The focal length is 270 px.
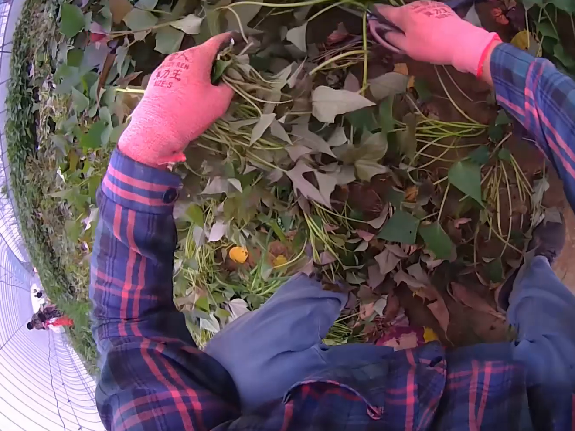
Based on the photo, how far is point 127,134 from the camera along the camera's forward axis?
0.200 meters

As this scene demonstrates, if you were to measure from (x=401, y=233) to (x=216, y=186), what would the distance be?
346 mm

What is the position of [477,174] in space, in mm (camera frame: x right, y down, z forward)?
(239, -54, 278)

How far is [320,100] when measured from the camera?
285 millimetres

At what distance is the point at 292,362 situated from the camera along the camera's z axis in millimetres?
274

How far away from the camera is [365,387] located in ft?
0.617

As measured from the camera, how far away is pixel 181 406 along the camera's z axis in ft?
0.538

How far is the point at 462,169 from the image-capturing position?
0.953 feet

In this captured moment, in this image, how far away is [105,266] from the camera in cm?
21.2

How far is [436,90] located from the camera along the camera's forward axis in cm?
33.7

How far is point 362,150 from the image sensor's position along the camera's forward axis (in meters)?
0.305

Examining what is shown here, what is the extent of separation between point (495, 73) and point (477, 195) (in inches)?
6.29

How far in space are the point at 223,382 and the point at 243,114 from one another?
0.279 m

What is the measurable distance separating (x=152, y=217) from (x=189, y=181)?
0.609 ft

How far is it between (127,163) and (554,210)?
0.592 metres

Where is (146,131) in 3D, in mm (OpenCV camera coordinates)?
(-117, -69, 194)

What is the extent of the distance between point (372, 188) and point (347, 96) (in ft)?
0.789

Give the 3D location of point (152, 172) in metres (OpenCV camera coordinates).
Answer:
(-0.114, -0.036, 0.205)
